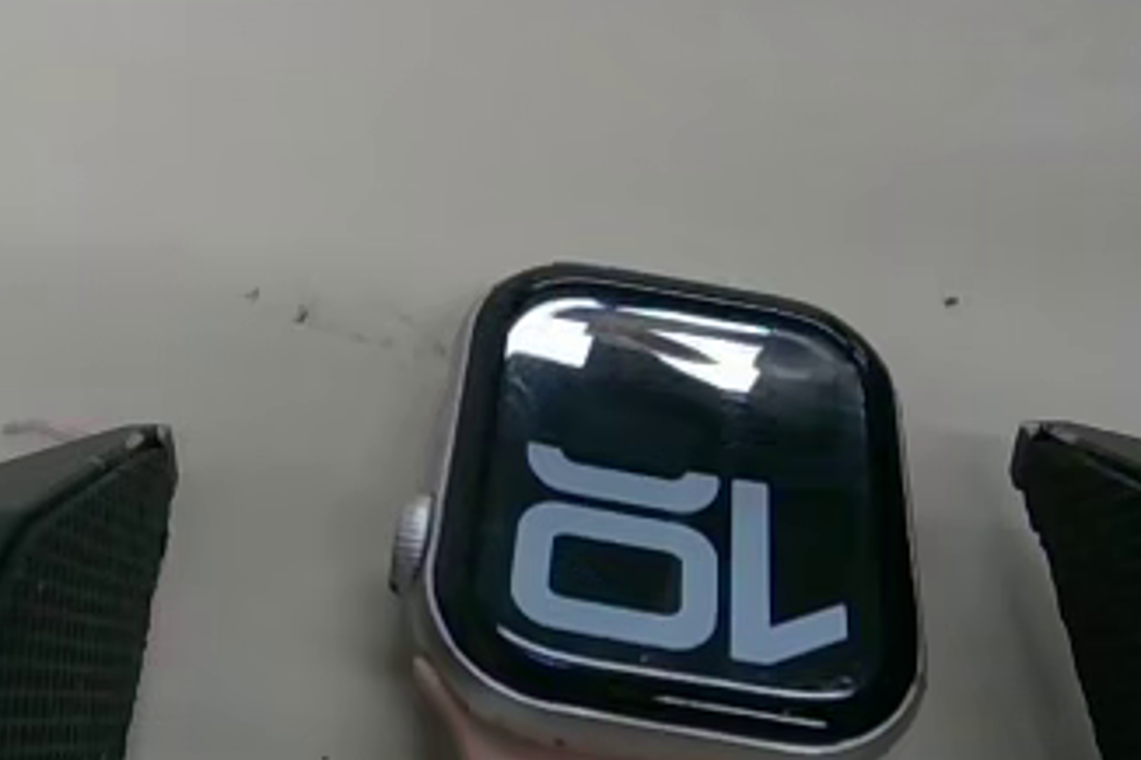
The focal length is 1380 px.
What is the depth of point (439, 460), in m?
0.103
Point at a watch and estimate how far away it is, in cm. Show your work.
Location: (656, 579)
Endpoints: (439, 719), (908, 719)
Span in pixels = 908 - 439 = 469 px
True span ≈ 3.1 cm
Distance from the camera = focal length · true span / span in pixels = 1380 · 3.1 / 469 = 9.1 cm
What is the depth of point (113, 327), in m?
0.114
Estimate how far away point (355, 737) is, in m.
0.098
